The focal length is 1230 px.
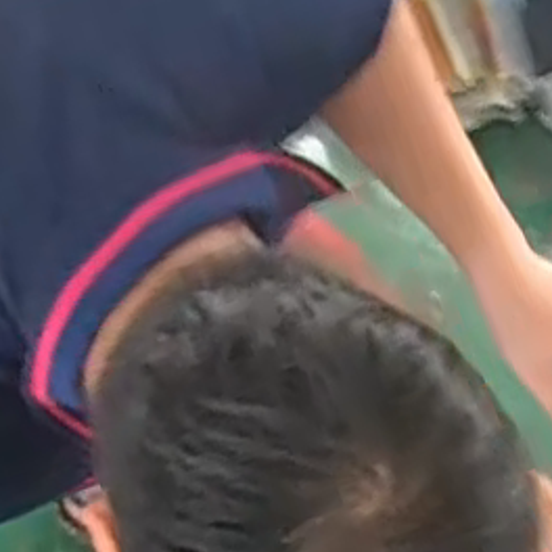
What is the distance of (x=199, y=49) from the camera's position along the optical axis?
592 mm

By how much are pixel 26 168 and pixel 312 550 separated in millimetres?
248

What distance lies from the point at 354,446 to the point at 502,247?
0.45 metres

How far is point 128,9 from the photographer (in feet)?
1.96

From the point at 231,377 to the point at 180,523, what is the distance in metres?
0.06

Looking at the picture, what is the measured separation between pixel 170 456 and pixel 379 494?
83mm

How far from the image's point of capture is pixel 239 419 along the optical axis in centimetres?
46.2

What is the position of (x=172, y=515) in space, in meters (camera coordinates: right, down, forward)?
(-0.040, 0.091, 0.467)

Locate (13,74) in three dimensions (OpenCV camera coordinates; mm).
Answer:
(-122, -93, 596)

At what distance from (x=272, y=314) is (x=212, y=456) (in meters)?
0.06

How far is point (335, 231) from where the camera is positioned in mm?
1662

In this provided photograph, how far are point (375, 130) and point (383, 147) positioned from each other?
13 millimetres

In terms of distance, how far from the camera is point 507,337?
0.88 meters

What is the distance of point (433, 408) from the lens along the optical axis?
473 millimetres

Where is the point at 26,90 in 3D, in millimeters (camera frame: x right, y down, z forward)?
(-116, -85, 594)

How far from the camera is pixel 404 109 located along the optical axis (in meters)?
0.87

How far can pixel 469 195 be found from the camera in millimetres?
877

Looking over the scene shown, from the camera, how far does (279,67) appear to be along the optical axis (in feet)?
2.06
